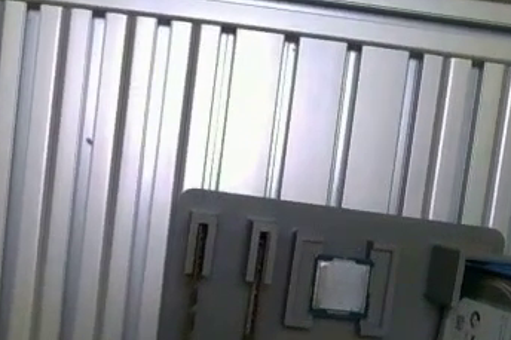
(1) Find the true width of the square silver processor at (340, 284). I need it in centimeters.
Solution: Roughly 3.4 cm.
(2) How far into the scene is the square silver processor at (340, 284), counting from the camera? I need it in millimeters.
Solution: About 352 mm from the camera.
